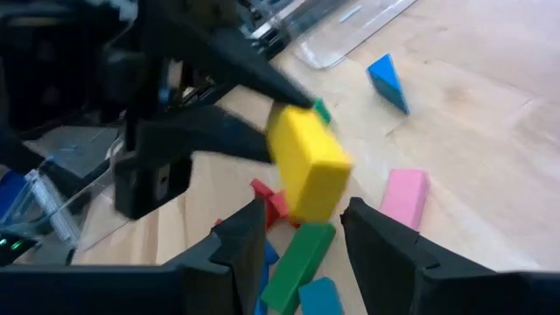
To push the pink block near <407, 187> toward the yellow block near <313, 163>, which side of the pink block near <407, 187> does my hand go on, left or right, from the camera's view? -> right
From the camera's view, can you rule out the yellow block near <313, 163> being to the left of the pink block near <407, 187>? -> no
If you index the photo as a matrix with rows counted from the top, does the blue block near <319, 298> sit in an earlier row than the yellow block near <313, 163>? -> no
